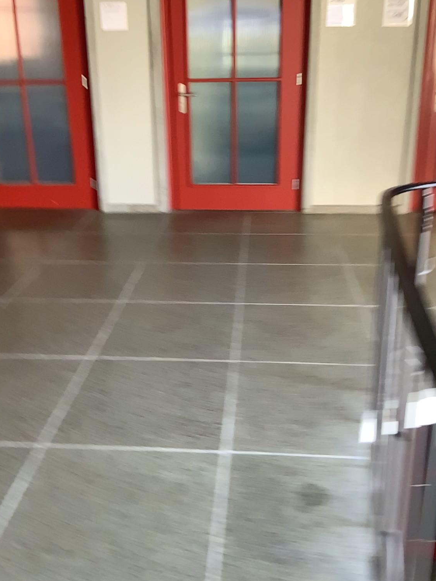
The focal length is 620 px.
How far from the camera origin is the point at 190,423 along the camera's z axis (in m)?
2.47

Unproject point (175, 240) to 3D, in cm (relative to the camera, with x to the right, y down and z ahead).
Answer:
(-32, -38, 467)

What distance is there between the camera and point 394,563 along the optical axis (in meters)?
1.50

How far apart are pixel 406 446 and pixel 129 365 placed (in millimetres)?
1673

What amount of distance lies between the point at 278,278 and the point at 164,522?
2144 mm

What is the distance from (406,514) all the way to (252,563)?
0.65m

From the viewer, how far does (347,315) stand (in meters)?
3.36

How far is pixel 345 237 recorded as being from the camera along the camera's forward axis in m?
4.65

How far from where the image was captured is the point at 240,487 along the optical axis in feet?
6.95

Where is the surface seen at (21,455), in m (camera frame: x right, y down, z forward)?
(-0.72, 0.60, 2.30)

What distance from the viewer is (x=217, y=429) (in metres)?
2.43

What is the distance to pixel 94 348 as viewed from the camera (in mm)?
3076

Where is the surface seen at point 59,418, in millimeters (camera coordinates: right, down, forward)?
(-636, 510, 2518)

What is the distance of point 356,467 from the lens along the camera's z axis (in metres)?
2.20

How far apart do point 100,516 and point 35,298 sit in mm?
1941

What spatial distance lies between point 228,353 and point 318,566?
1305 mm

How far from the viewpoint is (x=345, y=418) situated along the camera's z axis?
8.16 feet

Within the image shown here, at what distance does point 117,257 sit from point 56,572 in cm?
272
